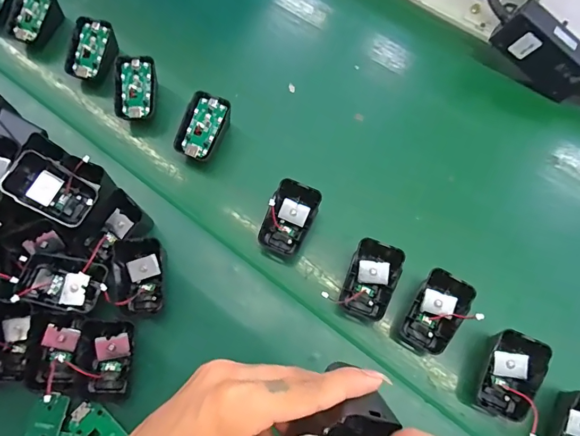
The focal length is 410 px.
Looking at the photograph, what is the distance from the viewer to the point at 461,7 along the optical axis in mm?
528

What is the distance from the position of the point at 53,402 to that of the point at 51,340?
0.177ft

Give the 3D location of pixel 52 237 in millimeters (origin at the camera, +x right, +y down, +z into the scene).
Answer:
(-221, 19, 382)

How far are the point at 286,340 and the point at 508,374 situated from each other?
0.637 ft

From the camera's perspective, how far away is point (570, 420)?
0.34 meters

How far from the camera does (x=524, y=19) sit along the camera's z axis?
1.425 ft

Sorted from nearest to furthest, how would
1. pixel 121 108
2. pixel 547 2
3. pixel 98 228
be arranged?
pixel 98 228
pixel 121 108
pixel 547 2

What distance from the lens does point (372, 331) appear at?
39.2 centimetres

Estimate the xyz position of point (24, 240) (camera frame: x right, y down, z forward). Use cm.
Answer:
(-23.4, 1.9, 36.2)

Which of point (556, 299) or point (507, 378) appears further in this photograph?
point (556, 299)

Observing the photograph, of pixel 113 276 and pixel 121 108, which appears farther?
pixel 121 108

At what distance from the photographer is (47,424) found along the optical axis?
34.8 cm

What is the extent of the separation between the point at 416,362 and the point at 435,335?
3.2 centimetres

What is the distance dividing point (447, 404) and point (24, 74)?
1.866 ft

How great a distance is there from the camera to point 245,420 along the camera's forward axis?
19.6 centimetres

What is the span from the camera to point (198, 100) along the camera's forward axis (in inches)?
17.11

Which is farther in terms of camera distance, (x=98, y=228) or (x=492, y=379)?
(x=98, y=228)

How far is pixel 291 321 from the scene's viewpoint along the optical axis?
1.225 feet

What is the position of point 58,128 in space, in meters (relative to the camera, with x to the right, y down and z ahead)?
(-0.247, -0.095, 0.437)

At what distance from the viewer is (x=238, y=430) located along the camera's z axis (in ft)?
0.64

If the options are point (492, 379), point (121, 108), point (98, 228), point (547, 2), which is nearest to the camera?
point (492, 379)

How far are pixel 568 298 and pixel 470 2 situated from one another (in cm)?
41.3

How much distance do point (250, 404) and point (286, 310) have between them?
182 mm
